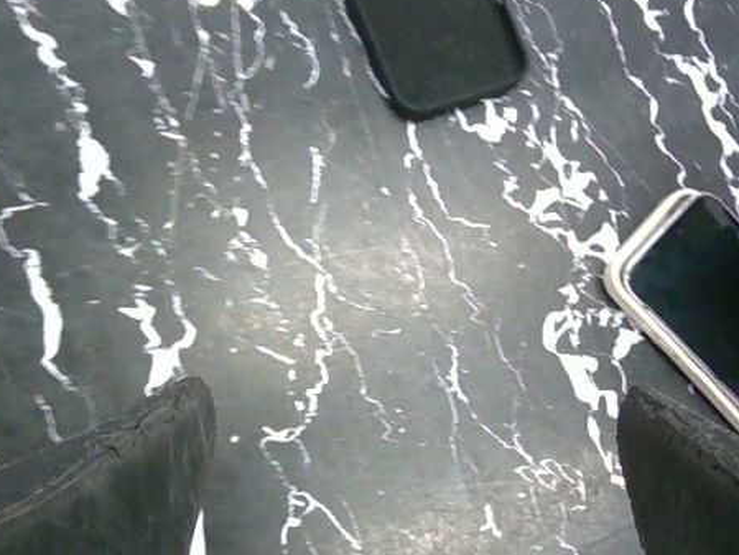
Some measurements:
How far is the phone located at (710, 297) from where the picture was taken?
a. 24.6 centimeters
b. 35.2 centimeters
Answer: b. 35.2 centimeters
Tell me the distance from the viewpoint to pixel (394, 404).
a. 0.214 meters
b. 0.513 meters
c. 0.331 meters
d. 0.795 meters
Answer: c. 0.331 meters
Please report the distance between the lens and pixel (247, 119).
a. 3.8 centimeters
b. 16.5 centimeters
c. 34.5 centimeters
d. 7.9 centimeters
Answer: c. 34.5 centimeters
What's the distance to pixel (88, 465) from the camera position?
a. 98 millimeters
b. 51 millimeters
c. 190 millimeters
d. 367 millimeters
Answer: a. 98 millimeters
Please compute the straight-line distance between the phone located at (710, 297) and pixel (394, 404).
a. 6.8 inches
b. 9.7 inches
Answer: a. 6.8 inches
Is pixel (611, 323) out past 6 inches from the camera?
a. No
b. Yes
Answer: b. Yes
